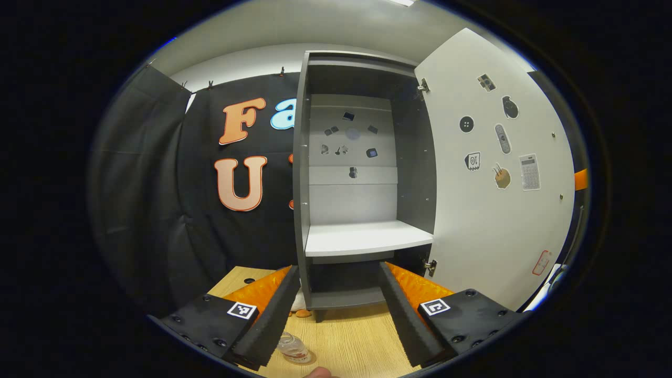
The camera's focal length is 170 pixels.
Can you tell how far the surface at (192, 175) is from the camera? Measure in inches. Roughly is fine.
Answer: 27in
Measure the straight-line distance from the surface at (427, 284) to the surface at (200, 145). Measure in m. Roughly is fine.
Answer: 1.12m
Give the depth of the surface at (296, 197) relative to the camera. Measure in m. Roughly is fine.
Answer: 0.33m
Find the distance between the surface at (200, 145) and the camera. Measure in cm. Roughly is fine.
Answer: 71cm
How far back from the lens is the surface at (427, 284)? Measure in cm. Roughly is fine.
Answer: 9cm
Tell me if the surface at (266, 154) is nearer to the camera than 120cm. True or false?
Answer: true
